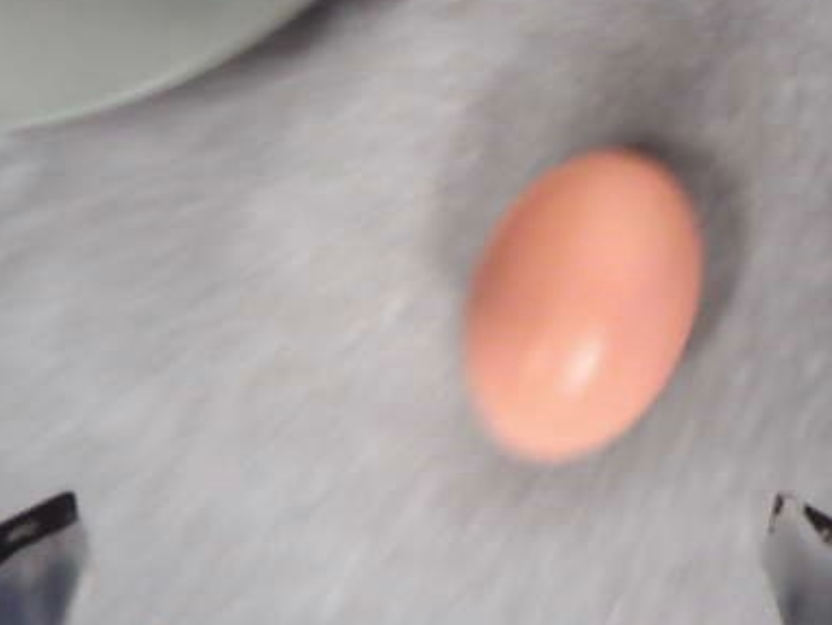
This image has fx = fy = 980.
What's the biggest dimension of the egg at pixel (586, 303)? Answer: About 0.062 m
What's the minimum gripper opening that fits around the egg at pixel (586, 303)? Answer: About 0.042 m
How far away from the viewer does the egg at pixel (586, 303) sit? Answer: About 0.177 m
